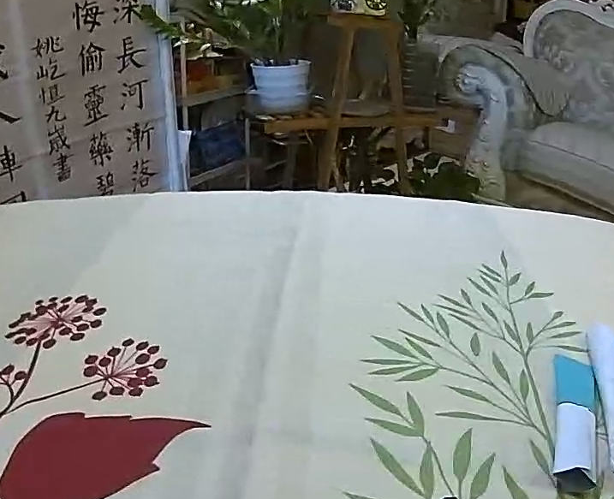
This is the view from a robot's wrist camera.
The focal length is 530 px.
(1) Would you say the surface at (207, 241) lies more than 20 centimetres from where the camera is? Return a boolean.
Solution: True
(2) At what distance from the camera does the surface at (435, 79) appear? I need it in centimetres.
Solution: 148.3 centimetres
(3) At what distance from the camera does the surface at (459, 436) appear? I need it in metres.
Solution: 0.199 metres
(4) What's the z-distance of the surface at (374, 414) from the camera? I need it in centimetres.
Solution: 20.9 centimetres
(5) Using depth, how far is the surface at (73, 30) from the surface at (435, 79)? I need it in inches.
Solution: 39.3 inches
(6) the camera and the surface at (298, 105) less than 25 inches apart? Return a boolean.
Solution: False
